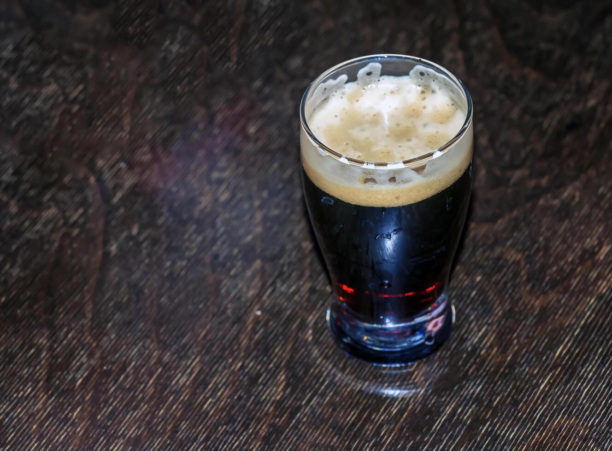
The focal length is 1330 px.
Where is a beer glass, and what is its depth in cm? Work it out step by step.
Pixel: (388, 211)
Opposite edges: (385, 54), (390, 365)
Size in pixels = sqrt((390 - 385)^2 + (365 - 54)^2) = 311 px
Physical size ≈ 14.9 cm
Distance from the camera = focal length * physical size / size in pixels = 1330 * 14.9 / 311 = 63.7 cm
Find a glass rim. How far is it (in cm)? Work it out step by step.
Pixel: (386, 163)
Opposite edges: (300, 115), (471, 115)
Size in pixels = 471 - 300 = 171 px
Physical size ≈ 7.7 cm
Distance from the camera = focal length * physical size / size in pixels = 1330 * 7.7 / 171 = 59.9 cm
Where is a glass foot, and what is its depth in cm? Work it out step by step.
Pixel: (393, 337)
Opposite edges: (337, 341), (449, 333)
Size in pixels = sqrt((449 - 337)^2 + (341 - 333)^2) = 112 px
Physical size ≈ 5.8 cm
Distance from the camera = focal length * physical size / size in pixels = 1330 * 5.8 / 112 = 68.9 cm
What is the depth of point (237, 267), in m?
0.722
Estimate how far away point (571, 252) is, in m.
0.712
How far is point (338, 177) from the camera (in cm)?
60.6
